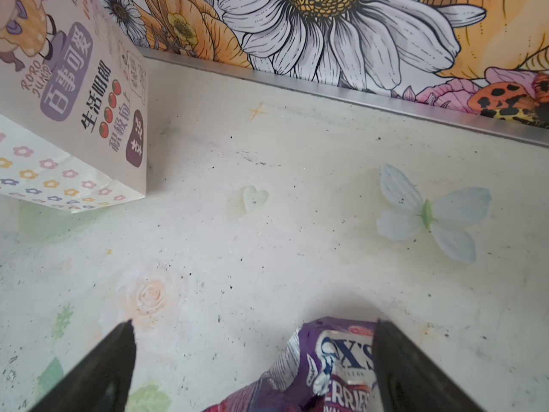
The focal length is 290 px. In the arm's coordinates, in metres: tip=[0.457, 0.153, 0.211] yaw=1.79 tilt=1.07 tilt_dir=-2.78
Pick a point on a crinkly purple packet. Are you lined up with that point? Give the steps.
Crinkly purple packet: at (321, 364)
Spot straight below the gripper: (303, 362)
Offset right in the image ≈ 0.016 m
Offset up in the image ≈ -0.003 m
Image right, in the arm's axes = (cos(yaw), sin(yaw)) = (cos(1.79), sin(1.79)) = (-0.217, 0.976)
Image up, in the arm's axes = (-sin(yaw), cos(yaw)) = (-0.976, -0.217)
Move = offset right · image right + offset up · image up = 0.016 · (-0.217, 0.976) + (-0.003) · (-0.976, -0.217) = (-0.001, 0.016) m
Goal = tip + move = (0.457, 0.153) + (-0.001, 0.016) = (0.456, 0.169) m
Length of the move = √((-0.001)² + 0.016²) = 0.016 m
Lined up (within 0.02 m)? 0.016 < 0.02, so yes
